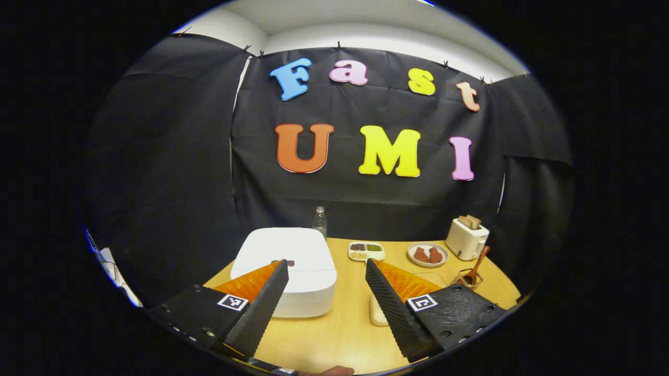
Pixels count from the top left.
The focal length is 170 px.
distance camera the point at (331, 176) 83.8 centimetres
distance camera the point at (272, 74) 74.2 centimetres
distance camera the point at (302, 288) 25.0 centimetres
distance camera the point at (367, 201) 84.9 centimetres
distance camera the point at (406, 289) 8.6 centimetres
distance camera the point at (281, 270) 12.6 centimetres
